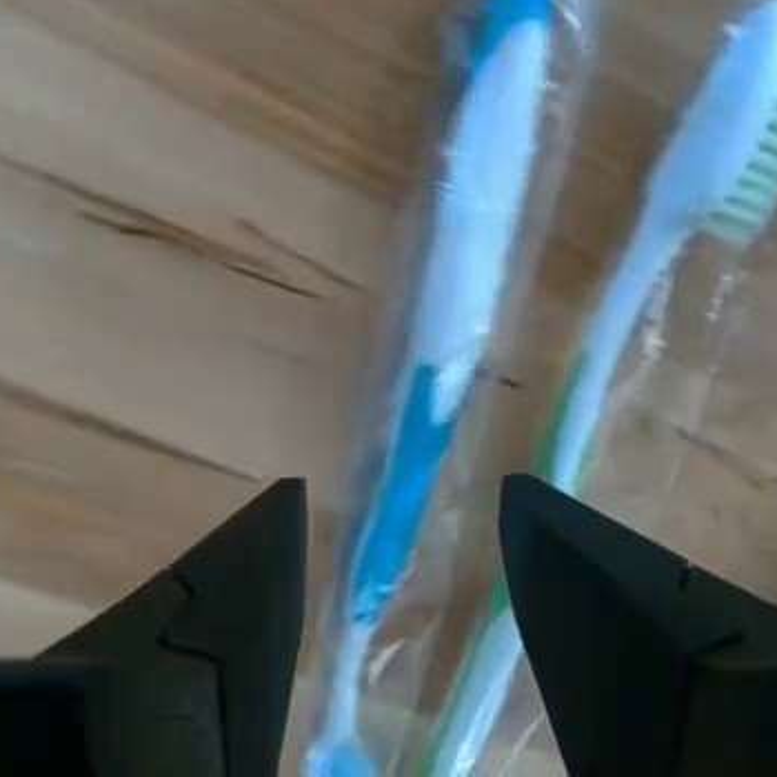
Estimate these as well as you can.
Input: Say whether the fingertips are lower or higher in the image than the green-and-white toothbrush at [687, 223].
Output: In the image, the fingertips appear lower than the green-and-white toothbrush at [687, 223].
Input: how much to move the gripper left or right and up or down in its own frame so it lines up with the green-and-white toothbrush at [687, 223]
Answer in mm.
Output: Shift 39 millimeters right and 40 millimeters up.
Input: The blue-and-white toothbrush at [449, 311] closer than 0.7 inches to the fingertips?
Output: no
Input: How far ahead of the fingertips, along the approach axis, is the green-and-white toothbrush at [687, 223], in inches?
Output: That'd be 0.4 inches.
